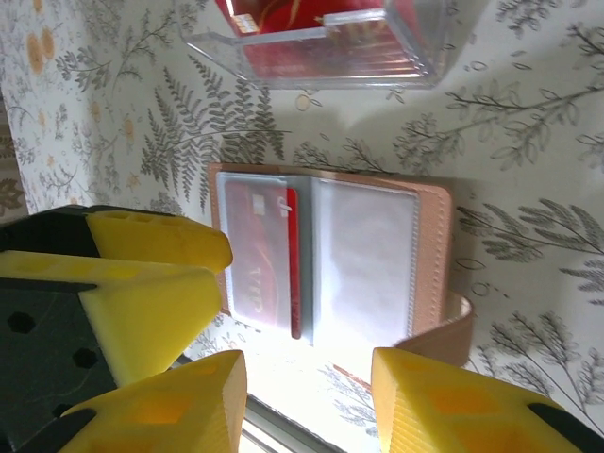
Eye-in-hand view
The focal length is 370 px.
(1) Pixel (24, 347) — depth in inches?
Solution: 3.6 inches
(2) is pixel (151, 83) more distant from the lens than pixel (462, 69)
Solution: Yep
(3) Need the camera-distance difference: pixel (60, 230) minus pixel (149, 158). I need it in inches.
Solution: -5.1 inches
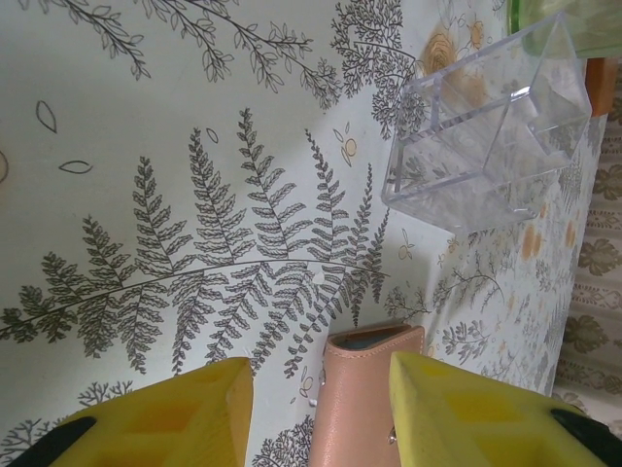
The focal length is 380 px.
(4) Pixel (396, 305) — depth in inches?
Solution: 8.4 inches
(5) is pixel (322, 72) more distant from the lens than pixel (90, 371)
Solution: Yep
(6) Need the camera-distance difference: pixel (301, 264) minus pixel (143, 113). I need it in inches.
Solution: 2.0 inches
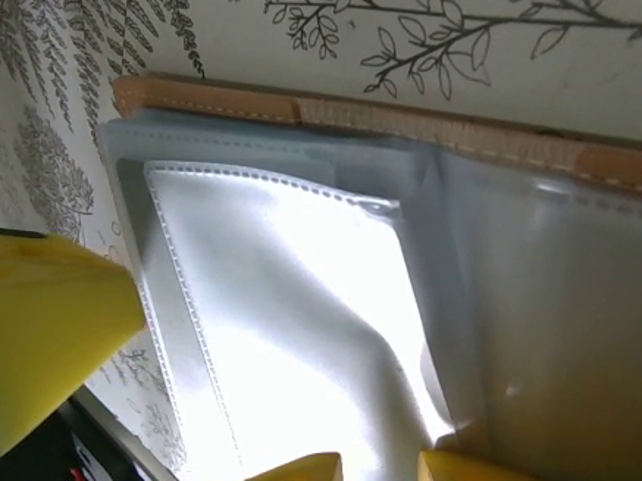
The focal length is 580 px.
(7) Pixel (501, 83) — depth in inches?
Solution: 2.5 inches
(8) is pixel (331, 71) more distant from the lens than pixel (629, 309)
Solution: Yep
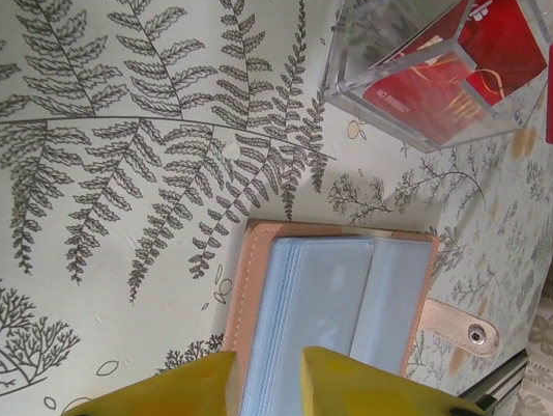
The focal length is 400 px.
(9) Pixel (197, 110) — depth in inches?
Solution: 4.7 inches
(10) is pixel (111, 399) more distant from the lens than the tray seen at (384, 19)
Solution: Nope
